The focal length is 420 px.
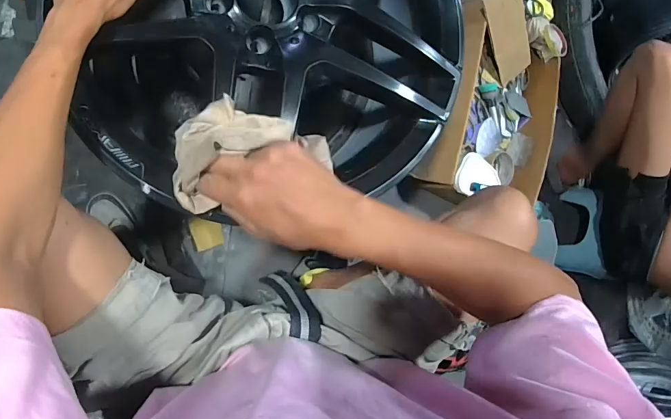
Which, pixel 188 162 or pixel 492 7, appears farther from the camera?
pixel 492 7

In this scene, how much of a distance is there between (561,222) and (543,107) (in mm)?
389

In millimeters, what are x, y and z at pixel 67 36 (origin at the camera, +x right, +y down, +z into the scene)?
(-223, -145, 280)

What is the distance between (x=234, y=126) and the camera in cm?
37.3

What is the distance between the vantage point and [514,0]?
31.60 inches

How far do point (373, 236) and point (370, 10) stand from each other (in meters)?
0.30

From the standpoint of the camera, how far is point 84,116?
13.55 inches

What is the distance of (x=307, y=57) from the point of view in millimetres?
437

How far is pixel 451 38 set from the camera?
0.51 m

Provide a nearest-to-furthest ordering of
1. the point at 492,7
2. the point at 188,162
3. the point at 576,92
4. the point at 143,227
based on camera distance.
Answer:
the point at 188,162 → the point at 143,227 → the point at 492,7 → the point at 576,92

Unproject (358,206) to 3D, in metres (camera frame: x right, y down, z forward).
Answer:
(0.020, -0.002, 0.358)

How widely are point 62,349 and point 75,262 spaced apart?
0.09 meters

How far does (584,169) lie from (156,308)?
119.0cm

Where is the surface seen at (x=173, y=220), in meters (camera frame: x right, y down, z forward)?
(-0.294, 0.023, 0.728)

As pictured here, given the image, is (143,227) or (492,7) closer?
(143,227)

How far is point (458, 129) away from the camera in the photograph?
812 millimetres

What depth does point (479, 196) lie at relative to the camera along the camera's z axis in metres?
0.52

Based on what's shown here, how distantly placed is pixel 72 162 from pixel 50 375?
607mm

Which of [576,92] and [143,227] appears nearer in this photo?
[143,227]

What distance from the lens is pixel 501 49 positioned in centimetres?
88.2

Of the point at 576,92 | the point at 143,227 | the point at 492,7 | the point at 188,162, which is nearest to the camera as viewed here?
the point at 188,162

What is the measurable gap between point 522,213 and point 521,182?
0.47 meters

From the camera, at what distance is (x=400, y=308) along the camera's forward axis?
20.84 inches
